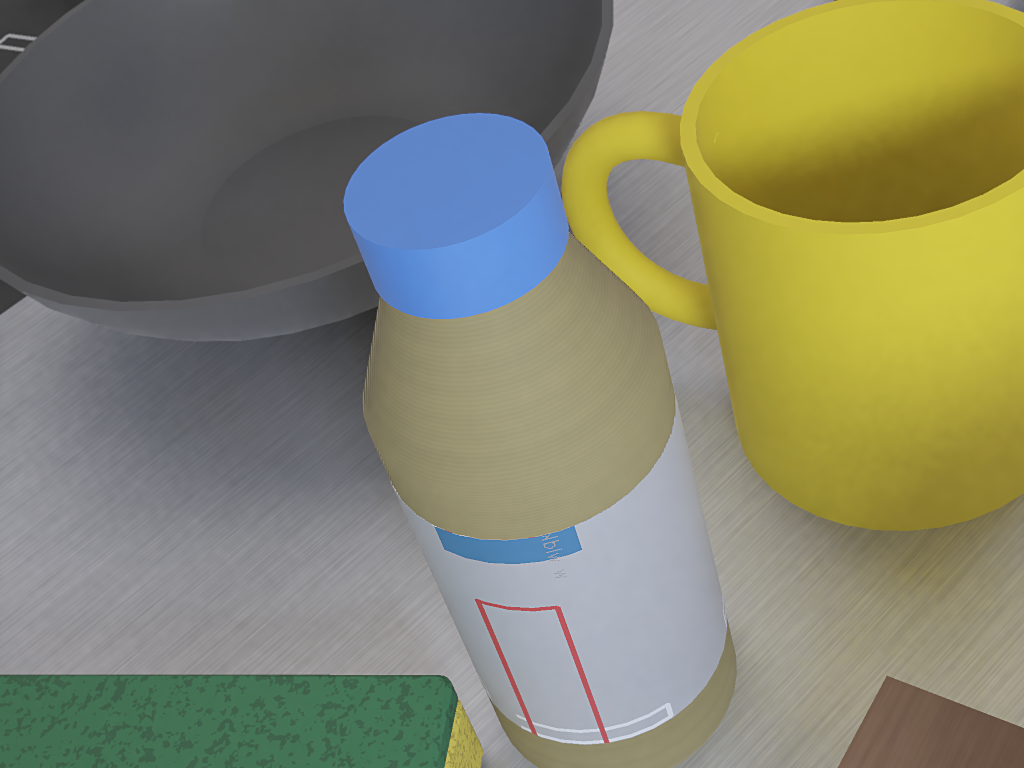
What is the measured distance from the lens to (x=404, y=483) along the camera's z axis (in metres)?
0.23

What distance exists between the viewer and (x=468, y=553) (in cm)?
23.6

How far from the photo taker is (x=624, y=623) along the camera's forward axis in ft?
0.81

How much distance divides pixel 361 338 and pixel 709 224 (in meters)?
0.14

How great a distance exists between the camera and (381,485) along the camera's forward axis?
13.77 inches

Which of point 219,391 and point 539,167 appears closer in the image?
point 539,167

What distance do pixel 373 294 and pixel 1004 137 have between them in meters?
0.14

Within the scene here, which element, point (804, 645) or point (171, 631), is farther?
point (171, 631)

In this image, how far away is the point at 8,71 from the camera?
0.43 metres

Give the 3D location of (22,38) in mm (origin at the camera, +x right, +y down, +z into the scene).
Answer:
(-179, -126, 550)

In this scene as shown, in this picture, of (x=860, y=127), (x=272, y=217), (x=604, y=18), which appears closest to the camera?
(x=860, y=127)

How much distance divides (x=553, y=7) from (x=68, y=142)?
0.15 m

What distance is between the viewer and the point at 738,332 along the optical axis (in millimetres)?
292

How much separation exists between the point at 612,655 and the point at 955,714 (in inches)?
2.35

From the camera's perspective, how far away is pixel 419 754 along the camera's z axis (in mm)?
266

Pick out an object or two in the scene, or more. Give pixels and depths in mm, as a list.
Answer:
- mug [854, 312]: 265 mm
- bottle [538, 451]: 219 mm

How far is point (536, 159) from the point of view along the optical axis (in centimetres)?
20.9

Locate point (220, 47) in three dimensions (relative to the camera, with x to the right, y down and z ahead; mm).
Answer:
(-90, -104, 466)
